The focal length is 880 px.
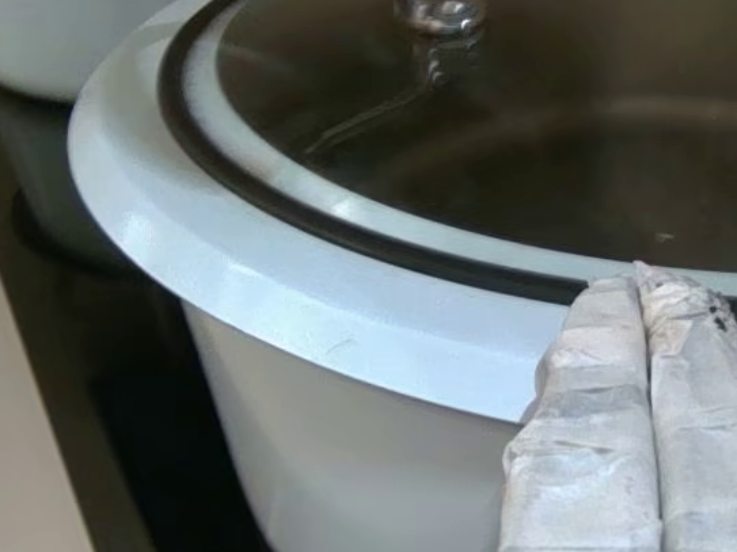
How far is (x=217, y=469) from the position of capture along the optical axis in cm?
29.1

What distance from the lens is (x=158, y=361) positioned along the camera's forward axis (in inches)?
13.65

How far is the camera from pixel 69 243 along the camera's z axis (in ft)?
1.42

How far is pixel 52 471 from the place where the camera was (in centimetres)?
30.2

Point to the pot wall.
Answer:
(349, 502)

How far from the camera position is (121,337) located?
1.194 feet

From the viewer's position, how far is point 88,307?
38.4cm

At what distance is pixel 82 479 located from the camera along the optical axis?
0.971ft

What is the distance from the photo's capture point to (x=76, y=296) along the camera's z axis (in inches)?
15.50
